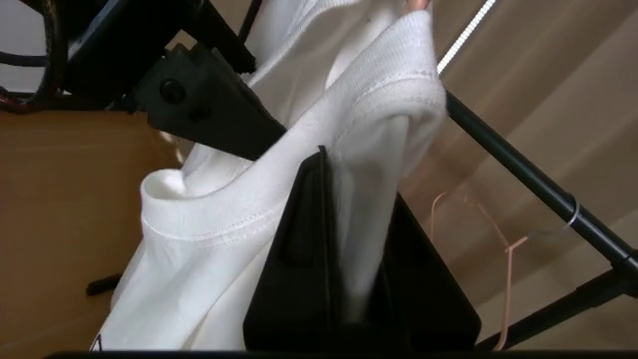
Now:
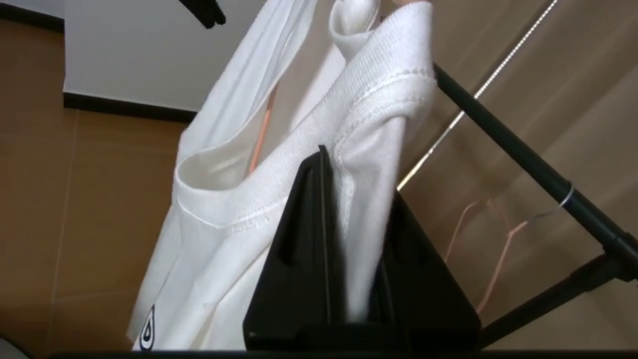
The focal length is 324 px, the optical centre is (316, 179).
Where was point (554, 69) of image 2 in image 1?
[515, 52]
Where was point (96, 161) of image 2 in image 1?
out of view
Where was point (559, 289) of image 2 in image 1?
[565, 305]
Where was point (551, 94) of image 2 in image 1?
[512, 78]
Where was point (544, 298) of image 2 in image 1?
[549, 313]
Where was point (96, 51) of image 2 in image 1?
out of view
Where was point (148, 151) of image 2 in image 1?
[39, 152]
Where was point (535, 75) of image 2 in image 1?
[495, 58]
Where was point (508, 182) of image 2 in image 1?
[472, 170]
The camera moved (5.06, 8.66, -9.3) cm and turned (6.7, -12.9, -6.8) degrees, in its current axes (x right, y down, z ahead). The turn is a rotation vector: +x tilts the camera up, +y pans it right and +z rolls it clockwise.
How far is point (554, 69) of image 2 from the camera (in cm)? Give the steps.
In image 1: (515, 52)
Lens distortion: small
Without the rotation = (515, 52) rotated by (-6.7, 12.9, 6.8) degrees = (638, 107)
Disparity in x = 638 - 554 = 84 px
Pixels from centre = 638 - 316 = 322 px
Depth = (focal length * move right - pixels from centre * move ahead) / disparity = (324 * 5.06 - 322 * (-9.3)) / 84 = (1639.44 - (-2994.6)) / 84 = 4634.04 / 84 = 55.2 cm
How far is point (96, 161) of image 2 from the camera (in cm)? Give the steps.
In image 1: out of view, so can't triangulate
Depth by eye: about 149.5 cm
